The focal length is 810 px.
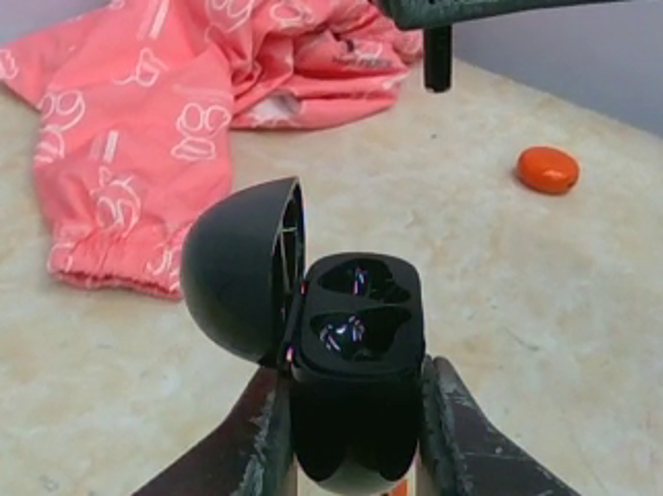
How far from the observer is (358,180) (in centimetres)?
60.6

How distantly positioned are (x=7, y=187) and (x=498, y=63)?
0.523 m

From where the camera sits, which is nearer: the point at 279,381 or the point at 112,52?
the point at 279,381

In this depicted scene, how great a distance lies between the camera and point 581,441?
418mm

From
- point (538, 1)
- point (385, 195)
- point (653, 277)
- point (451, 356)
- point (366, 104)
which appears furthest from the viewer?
point (366, 104)

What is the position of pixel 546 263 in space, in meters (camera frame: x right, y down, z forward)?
(0.147, 0.011, 0.546)

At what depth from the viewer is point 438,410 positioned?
0.383ft

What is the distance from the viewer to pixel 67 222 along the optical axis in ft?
1.581

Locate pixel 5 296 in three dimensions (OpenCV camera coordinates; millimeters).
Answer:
(-183, 28, 458)

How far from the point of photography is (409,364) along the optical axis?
119mm

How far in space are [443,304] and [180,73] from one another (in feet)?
0.895

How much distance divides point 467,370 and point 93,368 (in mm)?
203

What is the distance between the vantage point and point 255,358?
120mm

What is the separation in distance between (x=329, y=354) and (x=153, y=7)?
580mm

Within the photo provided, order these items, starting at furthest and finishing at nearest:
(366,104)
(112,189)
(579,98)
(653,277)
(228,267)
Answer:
1. (579,98)
2. (366,104)
3. (653,277)
4. (112,189)
5. (228,267)

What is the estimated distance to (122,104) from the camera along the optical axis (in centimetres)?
58.3

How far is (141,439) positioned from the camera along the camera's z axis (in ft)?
1.268

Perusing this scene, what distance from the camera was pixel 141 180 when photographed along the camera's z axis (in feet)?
1.660

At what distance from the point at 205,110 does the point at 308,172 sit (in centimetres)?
8.7

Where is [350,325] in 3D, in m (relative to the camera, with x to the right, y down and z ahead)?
(0.003, 0.012, 0.126)

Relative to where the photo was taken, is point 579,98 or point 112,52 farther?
point 579,98

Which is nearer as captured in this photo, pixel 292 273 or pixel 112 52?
pixel 292 273

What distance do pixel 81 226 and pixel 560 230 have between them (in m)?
0.329
